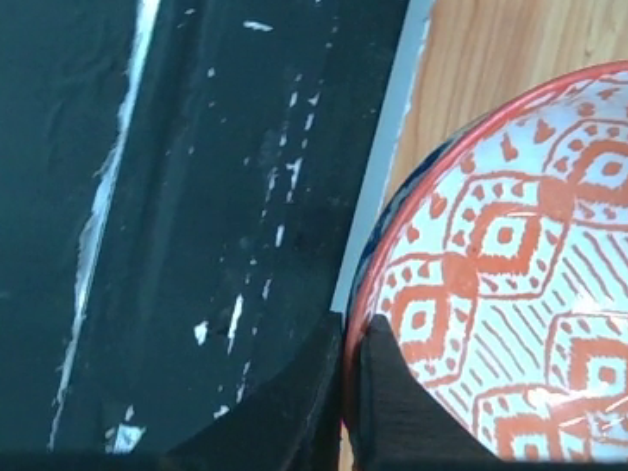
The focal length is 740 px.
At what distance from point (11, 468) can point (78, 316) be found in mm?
213

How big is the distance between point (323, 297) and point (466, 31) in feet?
0.38

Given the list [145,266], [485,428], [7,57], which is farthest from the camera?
[145,266]

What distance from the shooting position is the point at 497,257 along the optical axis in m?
0.18

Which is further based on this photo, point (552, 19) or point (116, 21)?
point (552, 19)

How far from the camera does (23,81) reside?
0.718 feet

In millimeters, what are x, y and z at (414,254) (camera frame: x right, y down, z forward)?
(24, 4, 170)

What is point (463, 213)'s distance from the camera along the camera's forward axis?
0.17 m

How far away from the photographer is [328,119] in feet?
0.87

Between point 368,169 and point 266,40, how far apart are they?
0.198 ft

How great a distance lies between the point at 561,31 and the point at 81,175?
19.4 cm

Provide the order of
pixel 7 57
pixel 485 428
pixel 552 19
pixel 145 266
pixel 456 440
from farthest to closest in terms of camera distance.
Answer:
pixel 552 19 > pixel 145 266 > pixel 7 57 > pixel 485 428 > pixel 456 440

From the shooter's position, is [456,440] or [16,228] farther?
[16,228]

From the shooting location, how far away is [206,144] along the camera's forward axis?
24.7 cm

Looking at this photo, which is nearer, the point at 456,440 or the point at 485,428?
the point at 456,440

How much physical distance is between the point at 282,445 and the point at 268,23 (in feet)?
0.62

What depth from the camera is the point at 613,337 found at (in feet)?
0.61

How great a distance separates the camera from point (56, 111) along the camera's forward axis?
0.22 metres

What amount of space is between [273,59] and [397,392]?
0.17m

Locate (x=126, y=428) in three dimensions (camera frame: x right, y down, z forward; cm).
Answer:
(-6.1, 6.4, 25.4)

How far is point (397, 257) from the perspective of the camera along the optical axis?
0.17 metres

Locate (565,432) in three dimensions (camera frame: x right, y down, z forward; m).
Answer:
(0.065, 0.051, 0.185)

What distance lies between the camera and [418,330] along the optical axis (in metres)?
0.18
